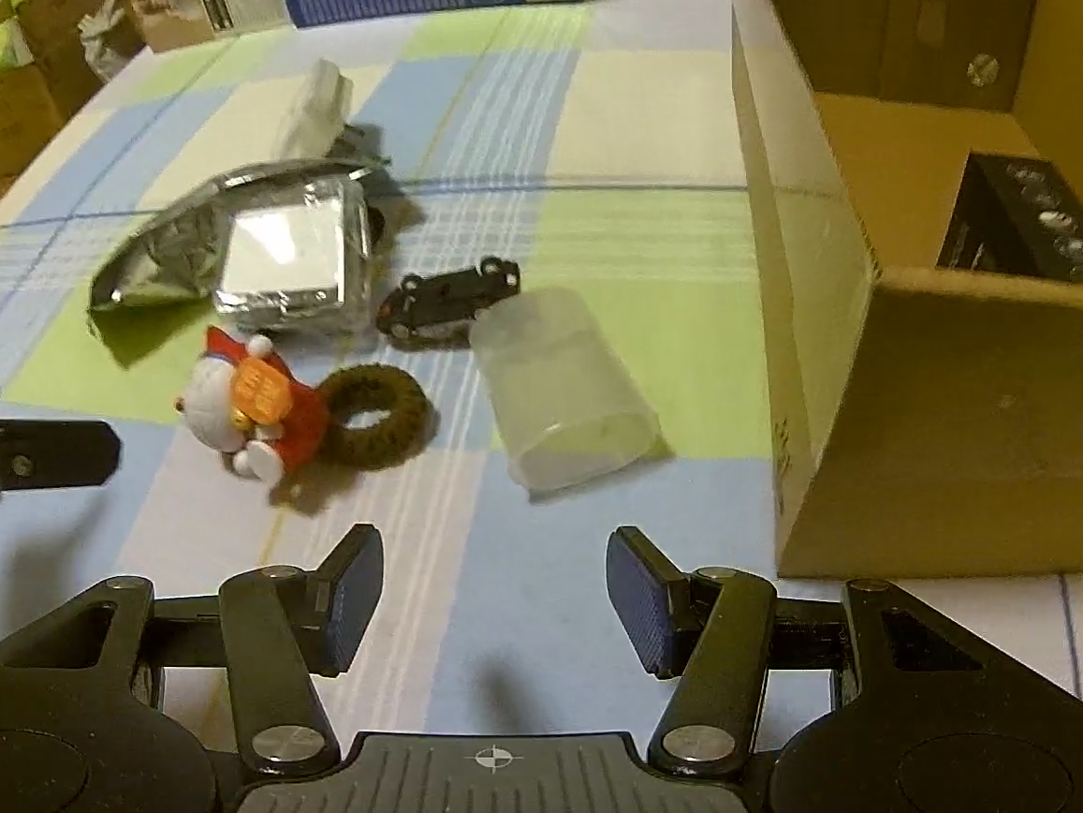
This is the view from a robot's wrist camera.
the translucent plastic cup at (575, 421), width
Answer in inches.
2.0 inches.

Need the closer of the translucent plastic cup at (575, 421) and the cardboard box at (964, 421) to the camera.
The cardboard box.

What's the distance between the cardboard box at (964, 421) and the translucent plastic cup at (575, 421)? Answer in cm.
13.0 centimeters.

